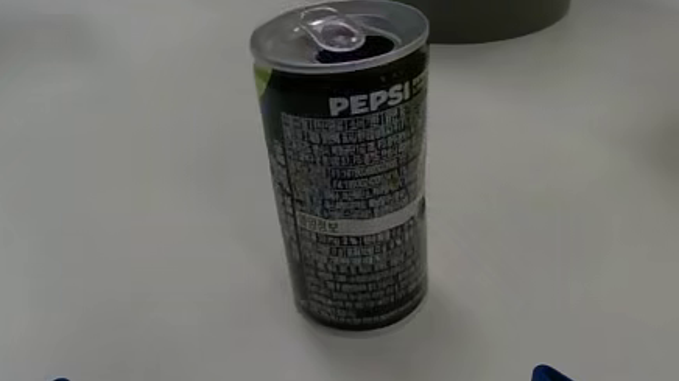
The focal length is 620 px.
### Planning a pinch grasp on the can: how wide is it? No need to be exact. Say it as you would aloud.
five centimetres

### Measure longest side of the can. No need to be exact. Say it as you would aloud.
eleven centimetres

